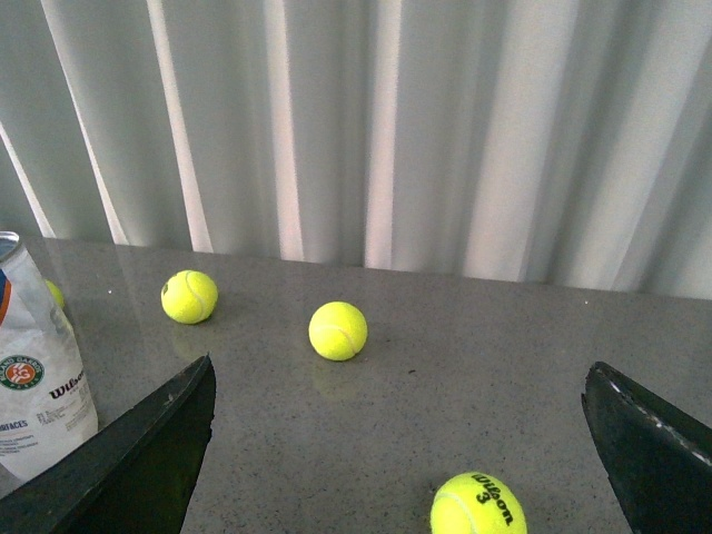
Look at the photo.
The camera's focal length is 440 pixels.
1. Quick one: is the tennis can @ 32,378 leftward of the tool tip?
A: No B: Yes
B
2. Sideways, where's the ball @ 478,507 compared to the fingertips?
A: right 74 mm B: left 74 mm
A
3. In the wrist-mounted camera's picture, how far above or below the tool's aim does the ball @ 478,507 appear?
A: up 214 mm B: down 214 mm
B
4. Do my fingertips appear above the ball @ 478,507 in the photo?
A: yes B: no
A
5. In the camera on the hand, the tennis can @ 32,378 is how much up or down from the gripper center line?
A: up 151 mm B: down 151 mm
B
